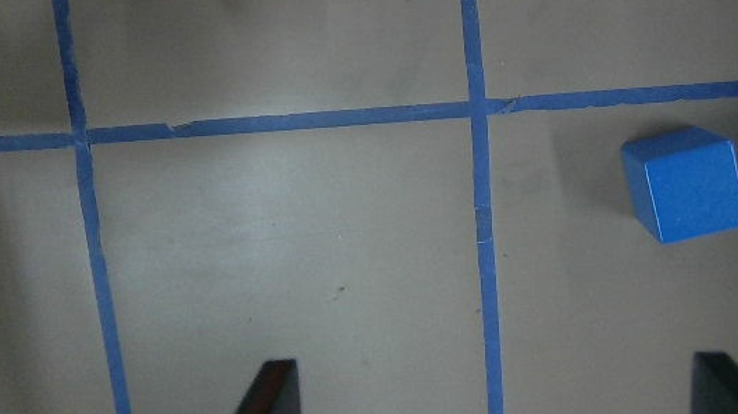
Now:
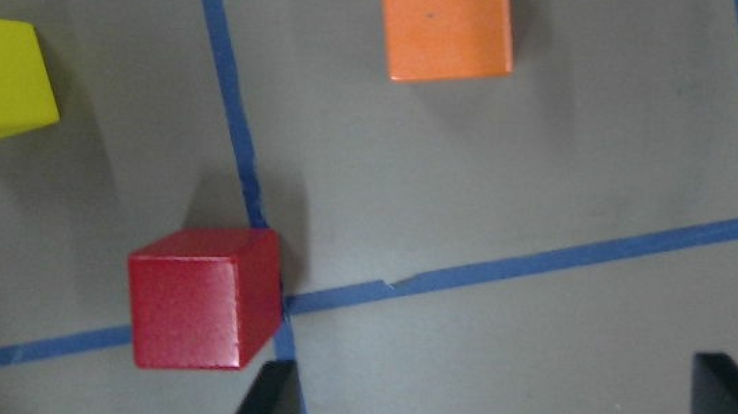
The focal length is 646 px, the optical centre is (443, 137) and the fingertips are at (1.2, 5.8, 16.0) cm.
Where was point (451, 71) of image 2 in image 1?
out of view
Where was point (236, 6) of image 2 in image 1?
out of view
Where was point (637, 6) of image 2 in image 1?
out of view
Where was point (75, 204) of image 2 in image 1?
out of view
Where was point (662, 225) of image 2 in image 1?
[385, 102]
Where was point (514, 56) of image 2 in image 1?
out of view
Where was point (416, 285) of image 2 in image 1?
[191, 130]
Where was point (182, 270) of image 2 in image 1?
out of view
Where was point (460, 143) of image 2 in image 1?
[233, 21]
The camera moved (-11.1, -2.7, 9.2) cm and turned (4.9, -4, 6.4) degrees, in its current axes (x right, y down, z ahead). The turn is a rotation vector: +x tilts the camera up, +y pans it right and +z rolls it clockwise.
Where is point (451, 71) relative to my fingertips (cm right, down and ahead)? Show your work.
Same point in image 1: out of view, so can't triangulate
Estimated depth ≈ 25.4 cm
Right of the camera = (x - centre x) * depth / focal length = (451 - 443) * 25.4 / 646 = 0.3 cm
Down from the camera = (y - centre y) * depth / focal length = (71 - 137) * 25.4 / 646 = -2.6 cm
Offset = (right, down, depth) - fingertips = (0.3, -2.6, 25.4) - (1.2, 5.8, 16.0) = (-0.9, -8.4, 9.4) cm
Would closing now pinch that exact spot? no
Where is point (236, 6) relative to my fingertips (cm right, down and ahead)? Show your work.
Same point in image 1: out of view, so can't triangulate
Estimated depth ≈ 30.6 cm
Right of the camera = (x - centre x) * depth / focal length = (236 - 443) * 30.6 / 646 = -9.8 cm
Down from the camera = (y - centre y) * depth / focal length = (6 - 137) * 30.6 / 646 = -6.2 cm
Offset = (right, down, depth) - fingertips = (-9.8, -6.2, 30.6) - (1.2, 5.8, 16.0) = (-11.0, -12.0, 14.6) cm
Would closing now pinch that exact spot? no
